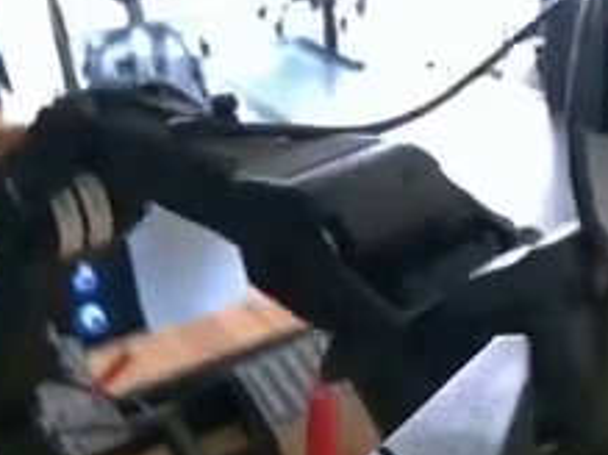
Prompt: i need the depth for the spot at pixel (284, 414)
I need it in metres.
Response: Around 0.768 m.

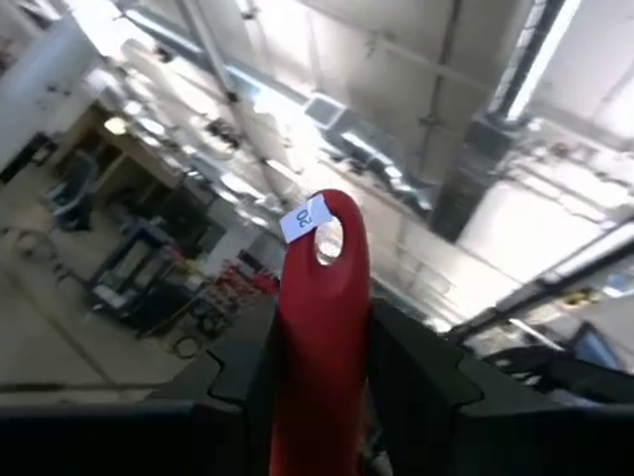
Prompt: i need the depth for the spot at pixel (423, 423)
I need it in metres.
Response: Around 0.071 m.

